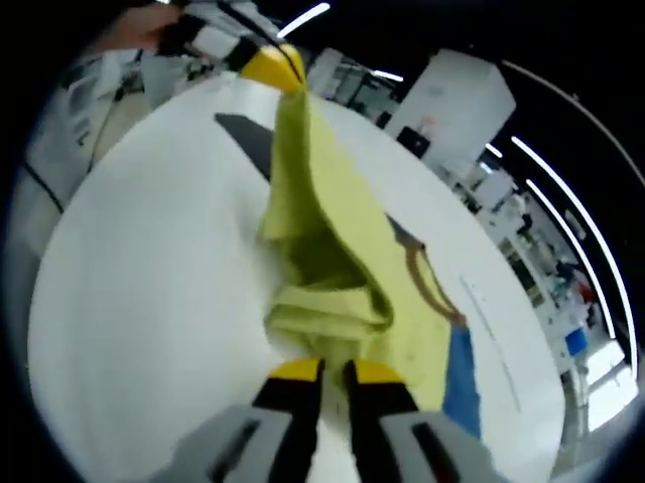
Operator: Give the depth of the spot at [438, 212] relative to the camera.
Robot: Around 50.3 cm.
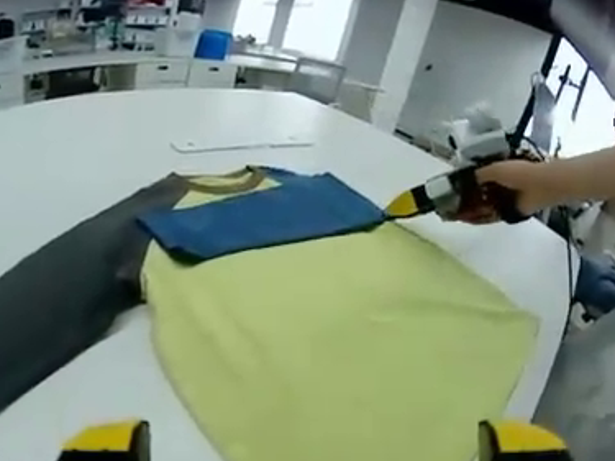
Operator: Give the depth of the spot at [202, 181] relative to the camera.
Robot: Around 43.7 cm.
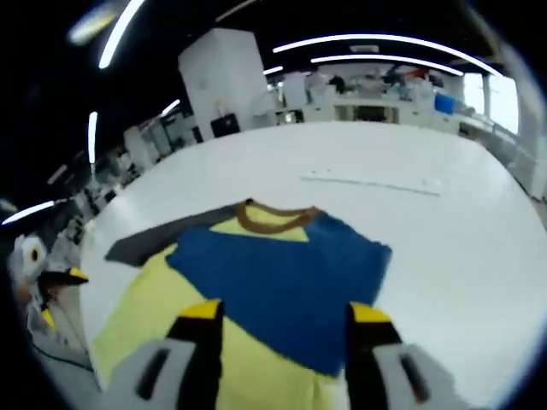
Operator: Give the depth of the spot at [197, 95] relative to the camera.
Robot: Around 217.7 cm.
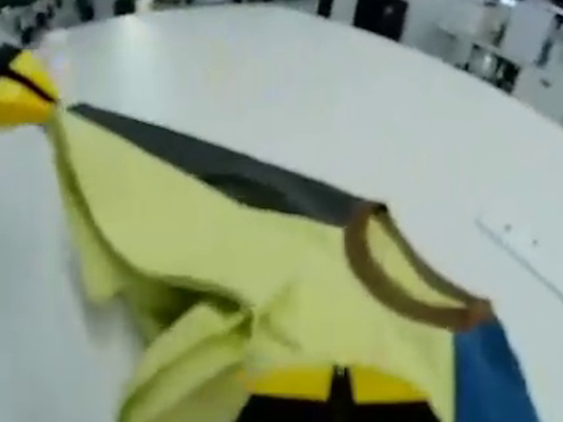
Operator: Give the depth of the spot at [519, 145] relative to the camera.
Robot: Around 45.4 cm.
